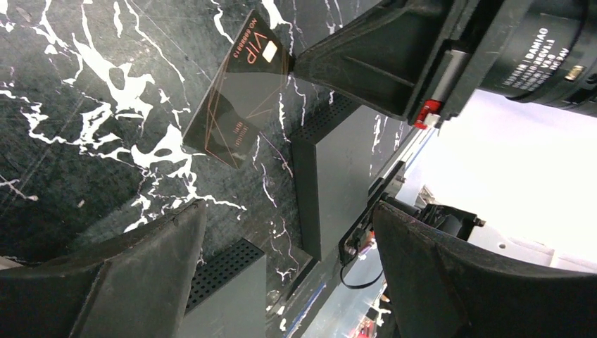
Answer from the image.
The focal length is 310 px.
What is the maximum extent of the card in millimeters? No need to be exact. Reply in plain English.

About 84 mm.

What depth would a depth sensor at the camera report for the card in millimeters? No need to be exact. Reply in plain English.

I'd estimate 186 mm.

